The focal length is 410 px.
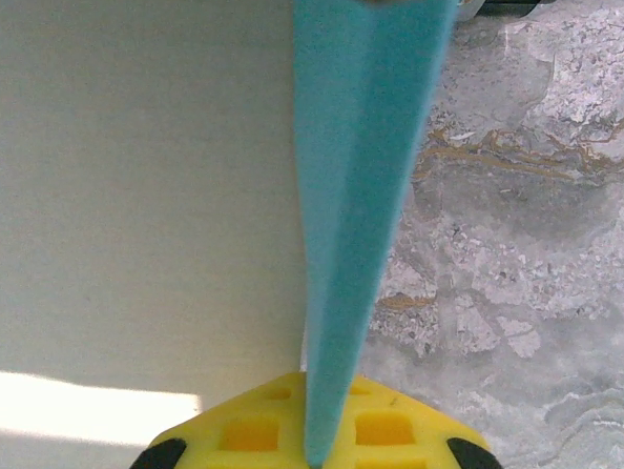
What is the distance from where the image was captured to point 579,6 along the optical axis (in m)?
0.18

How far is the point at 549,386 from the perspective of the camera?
0.14 metres

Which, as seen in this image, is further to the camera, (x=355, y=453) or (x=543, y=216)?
(x=543, y=216)

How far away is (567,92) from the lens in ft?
0.55

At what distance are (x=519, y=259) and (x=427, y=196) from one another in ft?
0.13

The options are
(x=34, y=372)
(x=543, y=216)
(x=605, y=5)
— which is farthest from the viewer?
(x=605, y=5)

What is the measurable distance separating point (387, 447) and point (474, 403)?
8.7cm

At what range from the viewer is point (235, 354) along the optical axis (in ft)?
0.40

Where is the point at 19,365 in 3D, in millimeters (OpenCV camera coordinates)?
(-84, 38, 116)

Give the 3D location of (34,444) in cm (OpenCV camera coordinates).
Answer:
(-8.0, 6.0, 11.6)

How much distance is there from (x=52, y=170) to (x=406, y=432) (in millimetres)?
121

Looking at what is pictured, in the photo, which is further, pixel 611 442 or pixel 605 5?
pixel 605 5

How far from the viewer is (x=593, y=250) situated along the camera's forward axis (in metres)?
0.15

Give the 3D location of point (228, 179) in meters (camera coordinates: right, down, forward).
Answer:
(-0.026, -0.017, 0.128)

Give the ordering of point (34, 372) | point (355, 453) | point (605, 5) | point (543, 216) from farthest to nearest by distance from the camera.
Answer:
1. point (605, 5)
2. point (543, 216)
3. point (34, 372)
4. point (355, 453)

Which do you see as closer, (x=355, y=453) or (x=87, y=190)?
(x=355, y=453)

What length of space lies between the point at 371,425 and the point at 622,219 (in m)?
0.14

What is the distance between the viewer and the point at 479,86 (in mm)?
164

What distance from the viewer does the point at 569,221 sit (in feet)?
0.51

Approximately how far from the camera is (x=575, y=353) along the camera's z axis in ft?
0.47

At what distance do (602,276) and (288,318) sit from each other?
118 millimetres

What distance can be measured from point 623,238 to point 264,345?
141mm

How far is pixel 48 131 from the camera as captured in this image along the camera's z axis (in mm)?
124
